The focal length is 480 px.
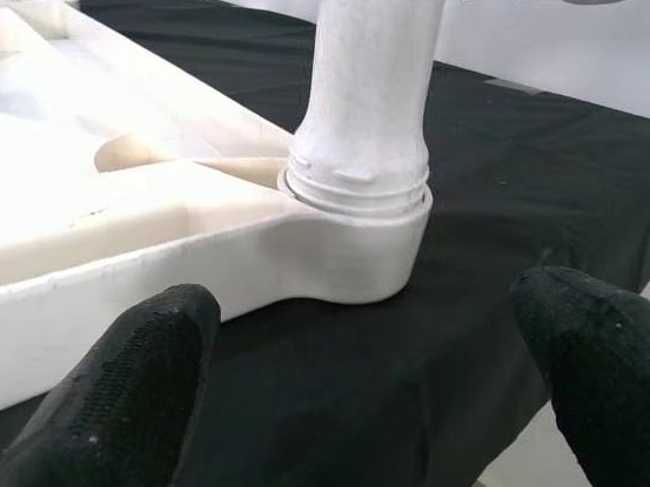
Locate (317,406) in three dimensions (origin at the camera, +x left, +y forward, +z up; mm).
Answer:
(2, 146, -50)

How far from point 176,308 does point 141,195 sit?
99 mm

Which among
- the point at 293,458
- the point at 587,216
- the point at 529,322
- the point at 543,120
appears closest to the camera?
the point at 529,322

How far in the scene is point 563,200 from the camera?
11.81 inches

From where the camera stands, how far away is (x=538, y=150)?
37.4 centimetres

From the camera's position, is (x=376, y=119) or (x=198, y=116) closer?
(x=376, y=119)

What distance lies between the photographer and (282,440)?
0.442 feet

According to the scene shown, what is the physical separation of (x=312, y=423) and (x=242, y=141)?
0.531ft

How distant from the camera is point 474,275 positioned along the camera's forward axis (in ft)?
0.698

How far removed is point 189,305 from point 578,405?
0.225 feet

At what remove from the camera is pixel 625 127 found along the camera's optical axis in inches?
18.12

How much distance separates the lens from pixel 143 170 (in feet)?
0.574

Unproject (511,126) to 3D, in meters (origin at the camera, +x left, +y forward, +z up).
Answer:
(-0.167, 0.422, 0.105)

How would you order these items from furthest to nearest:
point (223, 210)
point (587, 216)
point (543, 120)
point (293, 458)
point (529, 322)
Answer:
point (543, 120)
point (587, 216)
point (223, 210)
point (293, 458)
point (529, 322)

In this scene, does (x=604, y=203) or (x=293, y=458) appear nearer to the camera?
(x=293, y=458)

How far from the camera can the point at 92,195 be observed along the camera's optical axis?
16.7 cm

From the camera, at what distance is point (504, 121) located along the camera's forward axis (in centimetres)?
43.4

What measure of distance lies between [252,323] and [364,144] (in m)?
0.074

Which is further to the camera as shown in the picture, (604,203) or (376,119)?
(604,203)

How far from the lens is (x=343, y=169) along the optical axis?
6.46 inches

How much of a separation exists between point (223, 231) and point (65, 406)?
3.40 inches

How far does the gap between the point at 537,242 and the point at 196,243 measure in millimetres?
183

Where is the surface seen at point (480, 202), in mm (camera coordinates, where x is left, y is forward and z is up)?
(-92, 280, 24)
